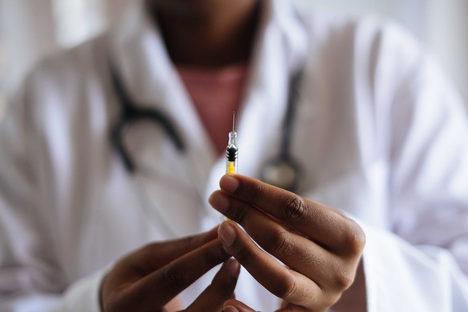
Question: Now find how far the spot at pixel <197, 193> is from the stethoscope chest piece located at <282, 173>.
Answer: ~10.2 centimeters

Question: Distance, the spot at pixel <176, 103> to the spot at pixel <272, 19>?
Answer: ~15.6 centimeters

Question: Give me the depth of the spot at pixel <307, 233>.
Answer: ~41.5 centimeters

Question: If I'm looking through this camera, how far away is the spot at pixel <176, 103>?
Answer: ~65.8 centimeters

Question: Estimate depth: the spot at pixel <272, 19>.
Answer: ~67.3 centimeters

